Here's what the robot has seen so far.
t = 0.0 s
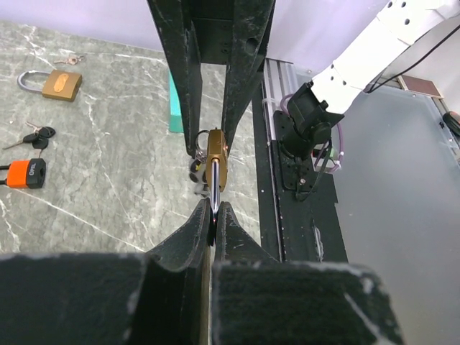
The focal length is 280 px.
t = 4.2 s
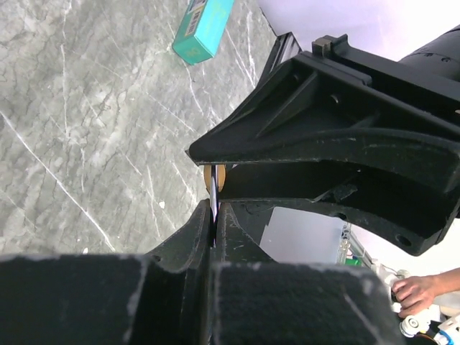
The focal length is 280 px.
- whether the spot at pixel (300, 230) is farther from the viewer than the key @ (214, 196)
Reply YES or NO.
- YES
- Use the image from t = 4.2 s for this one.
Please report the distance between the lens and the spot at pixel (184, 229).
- Roughly 102mm
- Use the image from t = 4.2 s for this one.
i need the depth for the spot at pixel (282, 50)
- Roughly 610mm
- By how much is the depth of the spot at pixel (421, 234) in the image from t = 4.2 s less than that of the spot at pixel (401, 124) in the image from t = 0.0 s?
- 597mm
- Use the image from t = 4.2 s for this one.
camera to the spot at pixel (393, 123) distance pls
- Roughly 110mm
